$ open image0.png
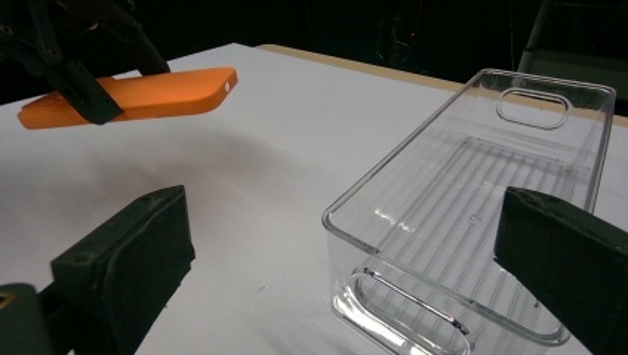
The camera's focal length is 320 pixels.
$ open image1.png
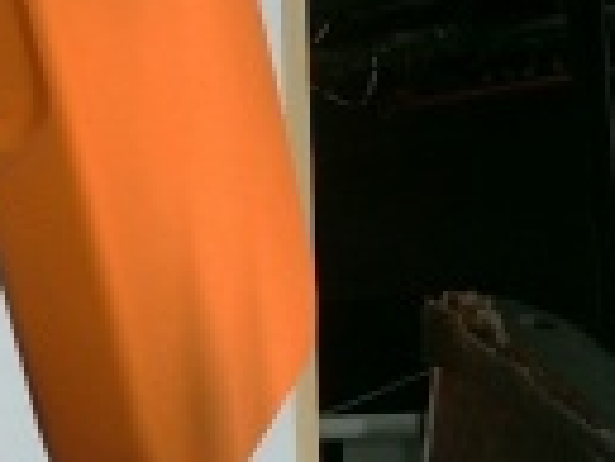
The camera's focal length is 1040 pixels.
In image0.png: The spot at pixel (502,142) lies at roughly 32.4 cm from the camera.
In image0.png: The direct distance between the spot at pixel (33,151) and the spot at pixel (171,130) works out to 15.1 cm.
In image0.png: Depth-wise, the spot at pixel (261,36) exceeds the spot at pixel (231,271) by 126.0 cm.
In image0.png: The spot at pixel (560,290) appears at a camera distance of 7.2 cm.
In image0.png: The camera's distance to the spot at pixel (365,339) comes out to 17.7 cm.
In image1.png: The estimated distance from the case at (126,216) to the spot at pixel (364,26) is 196.1 cm.
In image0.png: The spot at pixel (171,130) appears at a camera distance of 39.0 cm.
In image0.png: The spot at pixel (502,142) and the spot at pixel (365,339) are 25.2 cm apart.
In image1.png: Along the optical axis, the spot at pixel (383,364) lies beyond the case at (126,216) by 187.7 cm.
